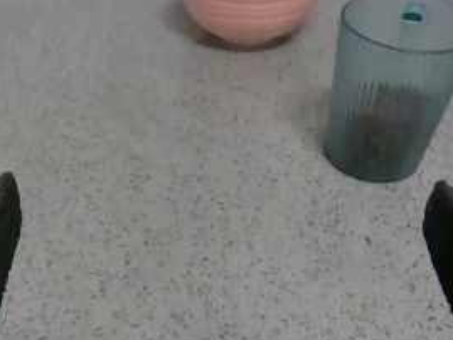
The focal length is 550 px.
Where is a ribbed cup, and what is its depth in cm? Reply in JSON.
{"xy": [410, 34], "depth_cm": 38.3}
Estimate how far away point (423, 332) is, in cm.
30.5
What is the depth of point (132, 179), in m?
0.401
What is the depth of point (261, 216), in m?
0.372
